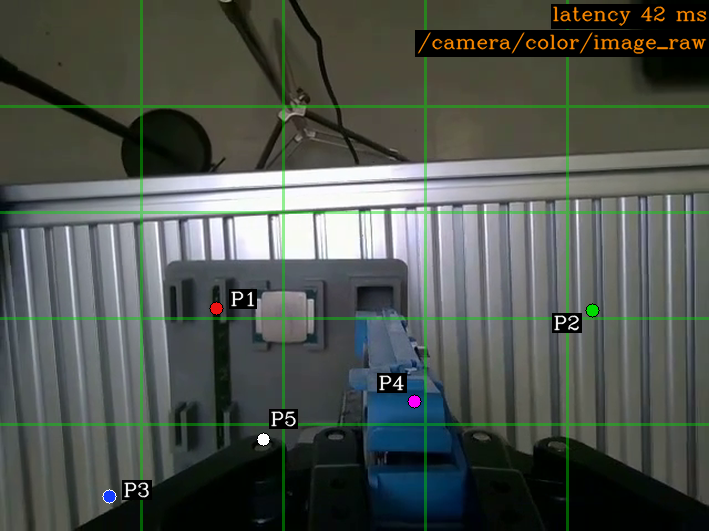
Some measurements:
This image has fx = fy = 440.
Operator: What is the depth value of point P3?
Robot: ~38.2 cm.
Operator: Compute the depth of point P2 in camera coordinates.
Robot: ~37.9 cm.
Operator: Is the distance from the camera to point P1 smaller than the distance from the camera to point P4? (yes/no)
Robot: No.
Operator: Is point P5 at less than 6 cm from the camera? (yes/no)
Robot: No.
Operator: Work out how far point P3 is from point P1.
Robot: ~20.2 cm.
